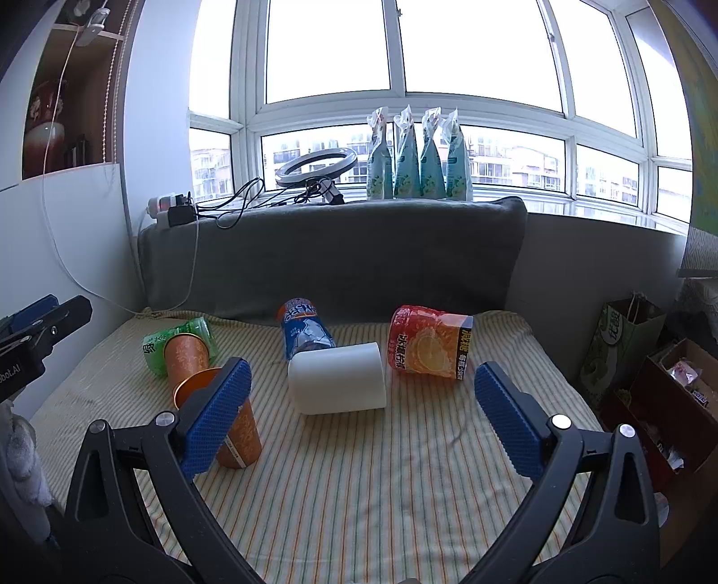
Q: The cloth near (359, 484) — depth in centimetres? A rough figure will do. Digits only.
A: 20
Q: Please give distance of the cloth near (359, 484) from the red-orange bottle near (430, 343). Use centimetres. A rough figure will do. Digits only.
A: 17
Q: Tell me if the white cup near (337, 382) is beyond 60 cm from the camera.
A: no
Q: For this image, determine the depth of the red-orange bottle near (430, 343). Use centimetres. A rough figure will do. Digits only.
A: 30
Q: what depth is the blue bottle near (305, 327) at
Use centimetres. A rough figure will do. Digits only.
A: 34
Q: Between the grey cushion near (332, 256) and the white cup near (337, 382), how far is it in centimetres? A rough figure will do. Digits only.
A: 27
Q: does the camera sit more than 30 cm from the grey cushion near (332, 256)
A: yes
